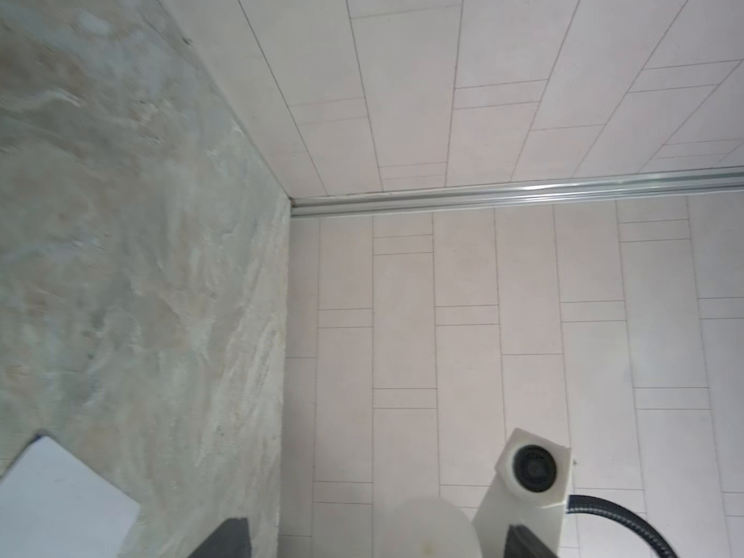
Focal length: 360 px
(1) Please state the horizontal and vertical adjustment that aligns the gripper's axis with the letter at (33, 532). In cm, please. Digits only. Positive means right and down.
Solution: [-23.3, 13.6]
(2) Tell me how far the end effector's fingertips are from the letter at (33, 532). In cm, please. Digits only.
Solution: 28.8
